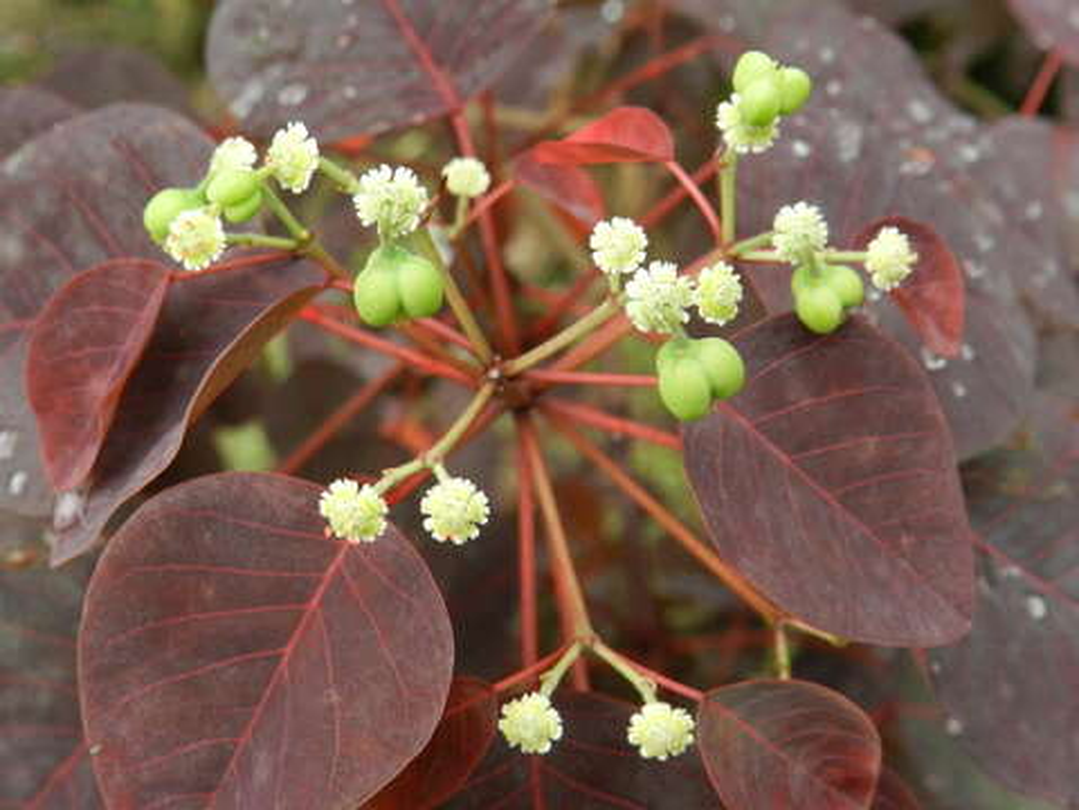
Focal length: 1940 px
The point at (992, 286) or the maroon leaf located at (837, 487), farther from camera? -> The point at (992, 286)
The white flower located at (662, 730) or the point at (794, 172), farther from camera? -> The point at (794, 172)
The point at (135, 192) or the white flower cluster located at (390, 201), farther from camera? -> The point at (135, 192)
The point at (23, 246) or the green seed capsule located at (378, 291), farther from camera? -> The point at (23, 246)
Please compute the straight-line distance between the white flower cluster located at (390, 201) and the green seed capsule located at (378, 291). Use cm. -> Approximately 0.9 cm
